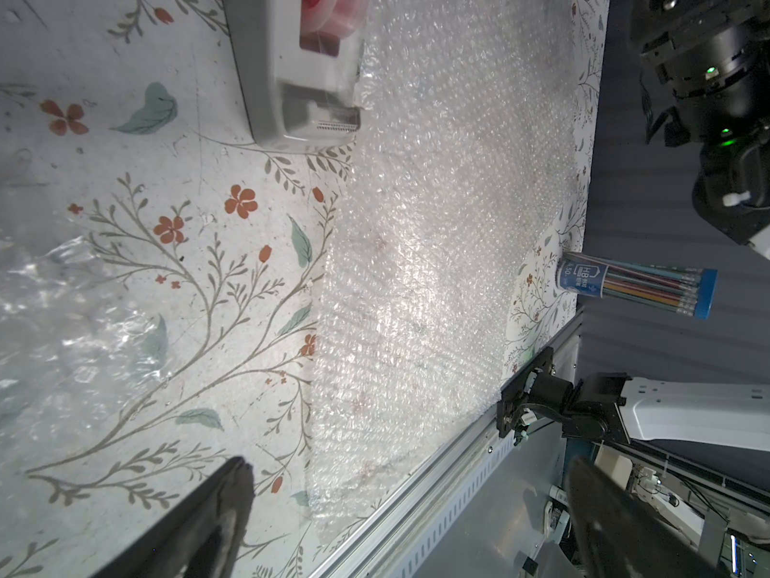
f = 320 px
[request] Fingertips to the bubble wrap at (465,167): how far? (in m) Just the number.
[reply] 0.283
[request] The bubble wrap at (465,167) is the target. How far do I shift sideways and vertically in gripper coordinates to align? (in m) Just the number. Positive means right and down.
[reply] (0.059, -0.044)
